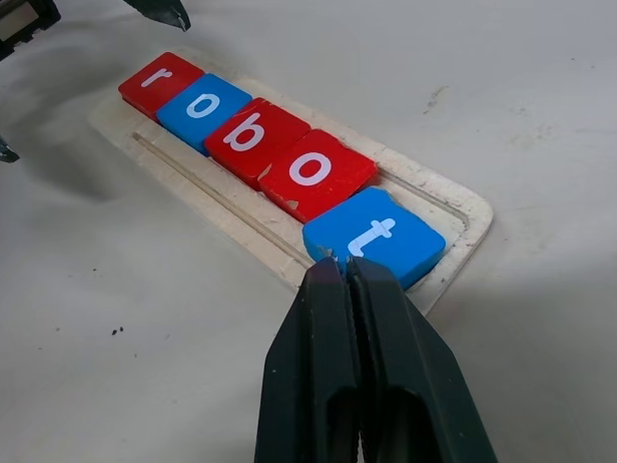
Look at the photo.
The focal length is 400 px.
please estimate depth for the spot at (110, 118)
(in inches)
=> 7.0
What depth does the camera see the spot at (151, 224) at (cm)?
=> 14.9
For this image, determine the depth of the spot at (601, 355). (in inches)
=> 4.0
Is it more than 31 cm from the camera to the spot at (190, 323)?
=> No.
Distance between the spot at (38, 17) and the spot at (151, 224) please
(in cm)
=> 11.2
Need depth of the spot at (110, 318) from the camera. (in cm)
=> 13.1
